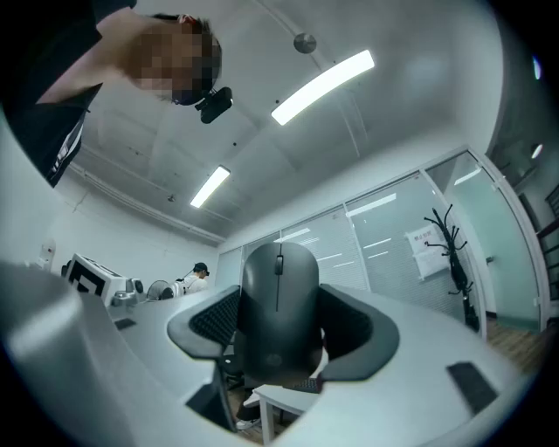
- depth from camera for the mouse
In m, please.
- The scene depth at the mouse is 0.077 metres.
- how far is pixel (317,324) from pixel (300,321) in real life
In m, please.
- Measured point to point, pixel (300,321) and pixel (317,324) are 0.018 metres apart.
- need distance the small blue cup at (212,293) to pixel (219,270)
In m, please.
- I can't tell, because I don't see any small blue cup.
